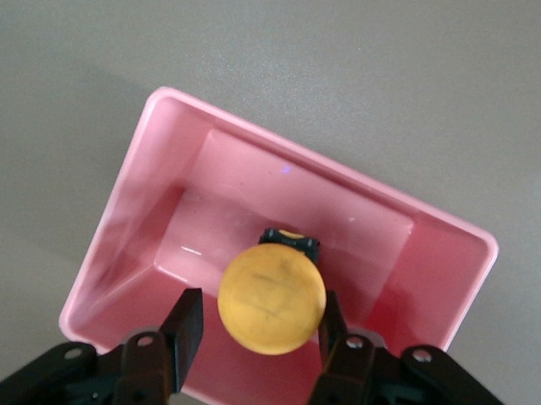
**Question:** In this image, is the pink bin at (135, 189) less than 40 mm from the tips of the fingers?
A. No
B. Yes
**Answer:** A

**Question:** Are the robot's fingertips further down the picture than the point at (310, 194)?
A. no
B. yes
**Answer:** B

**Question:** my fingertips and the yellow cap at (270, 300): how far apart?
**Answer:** 2.7 cm

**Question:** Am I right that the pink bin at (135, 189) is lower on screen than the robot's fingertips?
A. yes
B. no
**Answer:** B

